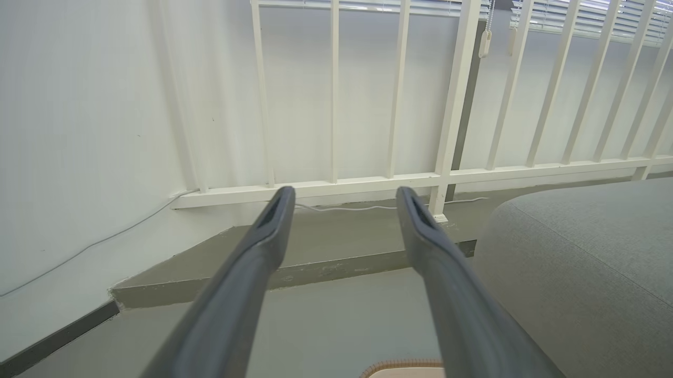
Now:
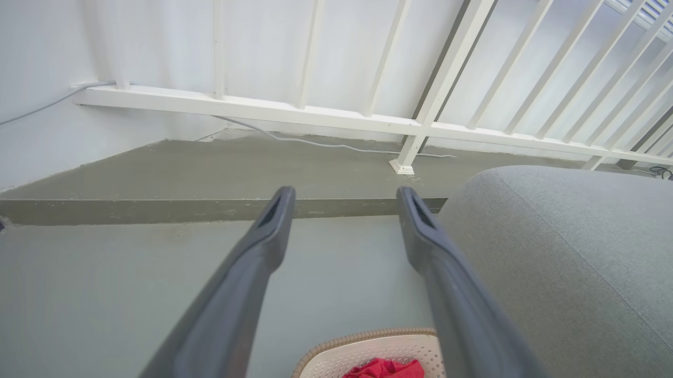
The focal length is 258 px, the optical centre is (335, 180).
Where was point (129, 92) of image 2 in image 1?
[208, 194]
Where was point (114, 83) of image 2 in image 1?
[198, 189]
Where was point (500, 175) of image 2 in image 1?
[514, 204]
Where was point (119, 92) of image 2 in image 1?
[201, 195]
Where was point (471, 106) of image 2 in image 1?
[488, 148]
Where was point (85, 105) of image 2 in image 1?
[178, 209]
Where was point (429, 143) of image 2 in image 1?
[458, 190]
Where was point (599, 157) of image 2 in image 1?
[644, 168]
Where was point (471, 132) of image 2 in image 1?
[491, 172]
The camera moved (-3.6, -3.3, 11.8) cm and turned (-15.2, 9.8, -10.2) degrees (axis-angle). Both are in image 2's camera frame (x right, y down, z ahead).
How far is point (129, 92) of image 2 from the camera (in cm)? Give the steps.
In image 1: (208, 194)
Lens distortion: too large to triangulate
Estimated depth ~ 52.0 cm
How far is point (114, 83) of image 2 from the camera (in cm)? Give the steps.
In image 1: (198, 189)
Lens distortion: too large to triangulate
Estimated depth ~ 51.6 cm
